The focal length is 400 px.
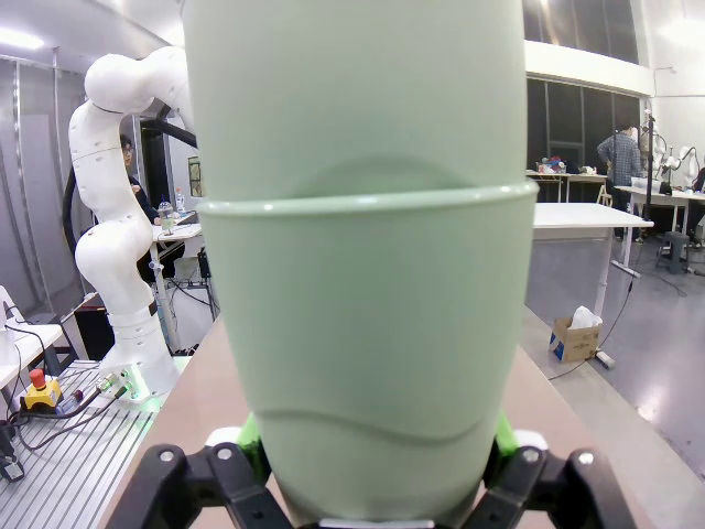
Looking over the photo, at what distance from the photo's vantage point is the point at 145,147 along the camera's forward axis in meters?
3.831

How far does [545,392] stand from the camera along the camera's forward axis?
20.85 inches

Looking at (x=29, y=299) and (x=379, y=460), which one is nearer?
(x=379, y=460)

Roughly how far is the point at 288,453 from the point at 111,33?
414.4 centimetres

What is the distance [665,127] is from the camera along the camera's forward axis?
4478mm

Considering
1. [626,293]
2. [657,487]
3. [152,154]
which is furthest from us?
[152,154]

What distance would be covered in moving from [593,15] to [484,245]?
258.64 inches

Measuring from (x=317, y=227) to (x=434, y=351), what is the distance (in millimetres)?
31

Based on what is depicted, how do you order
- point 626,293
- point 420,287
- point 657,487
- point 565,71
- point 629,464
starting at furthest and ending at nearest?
point 565,71 → point 626,293 → point 629,464 → point 657,487 → point 420,287

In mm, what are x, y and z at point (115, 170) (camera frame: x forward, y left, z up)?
(662, 464, 207)

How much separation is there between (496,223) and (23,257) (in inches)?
151.42

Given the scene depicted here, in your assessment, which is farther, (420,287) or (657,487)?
(657,487)

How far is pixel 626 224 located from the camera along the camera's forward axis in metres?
1.693

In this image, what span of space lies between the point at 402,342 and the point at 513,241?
0.095 feet

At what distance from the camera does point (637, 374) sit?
1.952 metres

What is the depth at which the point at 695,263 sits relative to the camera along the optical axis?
355.9cm

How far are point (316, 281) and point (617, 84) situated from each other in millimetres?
6824

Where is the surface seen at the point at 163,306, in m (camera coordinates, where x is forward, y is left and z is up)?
(2.193, 1.130, -0.183)

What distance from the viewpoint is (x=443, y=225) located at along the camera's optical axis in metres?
0.063

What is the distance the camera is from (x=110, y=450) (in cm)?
62.6

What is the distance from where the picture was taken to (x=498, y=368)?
0.273ft

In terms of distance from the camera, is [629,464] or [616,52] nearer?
[629,464]

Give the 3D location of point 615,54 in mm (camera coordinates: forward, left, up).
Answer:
(4331, -3929, 3315)
